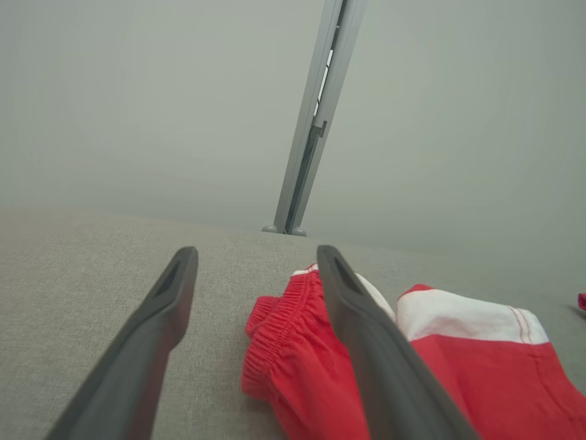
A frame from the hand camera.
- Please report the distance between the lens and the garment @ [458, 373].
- 7.3 inches
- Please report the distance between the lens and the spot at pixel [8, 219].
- 12.4 inches
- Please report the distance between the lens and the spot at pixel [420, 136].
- 27.3 inches
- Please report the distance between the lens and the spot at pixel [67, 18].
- 19.3 inches
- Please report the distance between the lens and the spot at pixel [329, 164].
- 27.4 inches
